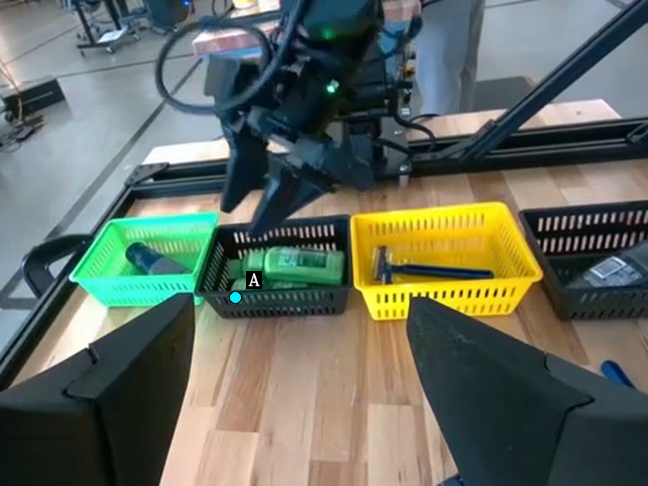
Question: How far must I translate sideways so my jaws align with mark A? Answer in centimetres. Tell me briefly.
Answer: 4.1 cm left, approximately.

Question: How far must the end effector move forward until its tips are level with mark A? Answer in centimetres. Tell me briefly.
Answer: Roughly 29.0 cm.

